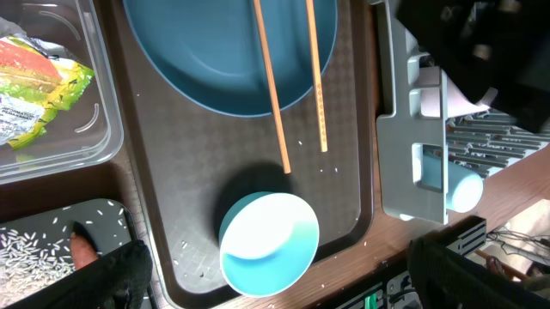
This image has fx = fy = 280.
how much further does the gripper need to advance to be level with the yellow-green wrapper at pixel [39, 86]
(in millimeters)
126
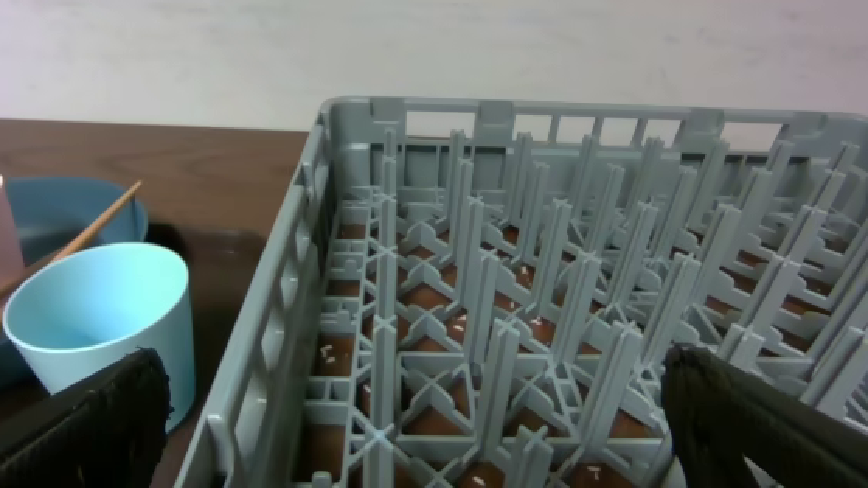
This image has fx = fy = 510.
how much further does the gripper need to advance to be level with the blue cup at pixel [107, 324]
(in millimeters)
143
